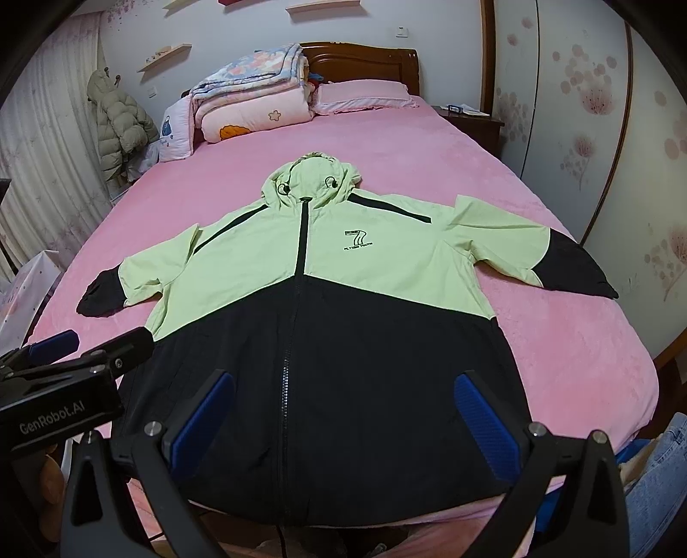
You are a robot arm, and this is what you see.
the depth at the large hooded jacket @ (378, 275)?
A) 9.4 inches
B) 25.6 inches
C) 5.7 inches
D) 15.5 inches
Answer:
D
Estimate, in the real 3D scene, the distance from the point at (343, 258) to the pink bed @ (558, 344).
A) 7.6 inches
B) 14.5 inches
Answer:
B
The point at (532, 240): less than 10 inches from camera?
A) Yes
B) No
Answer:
B
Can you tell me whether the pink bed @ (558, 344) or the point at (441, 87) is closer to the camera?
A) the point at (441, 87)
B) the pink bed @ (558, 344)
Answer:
B
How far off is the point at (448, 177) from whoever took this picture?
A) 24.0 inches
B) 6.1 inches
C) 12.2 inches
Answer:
A
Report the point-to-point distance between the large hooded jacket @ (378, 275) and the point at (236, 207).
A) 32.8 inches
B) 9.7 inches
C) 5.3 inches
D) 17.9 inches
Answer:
D
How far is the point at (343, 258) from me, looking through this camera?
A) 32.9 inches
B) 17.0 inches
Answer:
B
